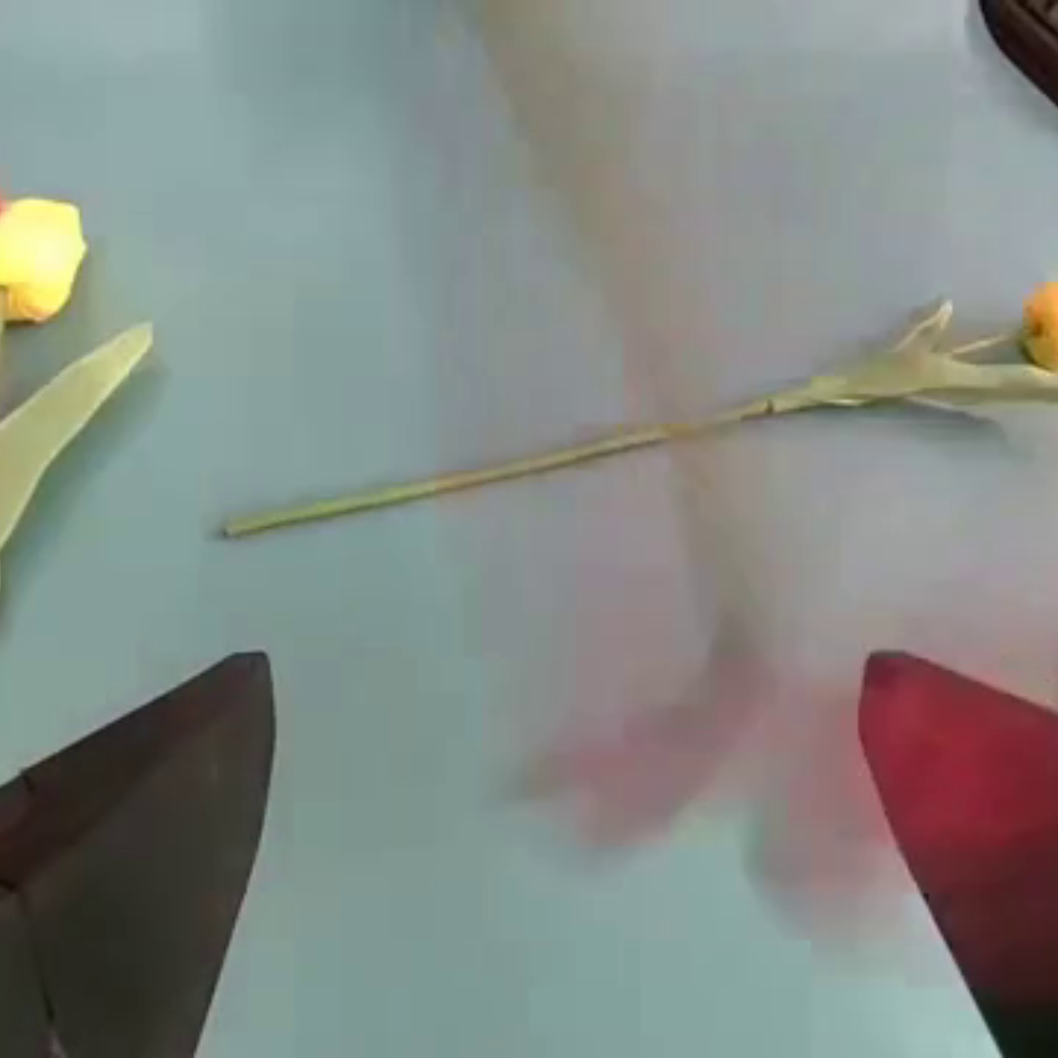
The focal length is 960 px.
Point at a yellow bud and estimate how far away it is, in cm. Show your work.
Position in the image: (22, 254)
Opposite edges: (22, 201), (22, 318)
Span in pixels = 318 - 201 = 117 px
Physical span: about 3.5 cm
Depth = focal length * physical span / span in pixels = 960 * 3.5 / 117 = 28.7 cm
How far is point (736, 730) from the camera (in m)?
0.24
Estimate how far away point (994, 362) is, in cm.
34.1
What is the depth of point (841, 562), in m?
0.28
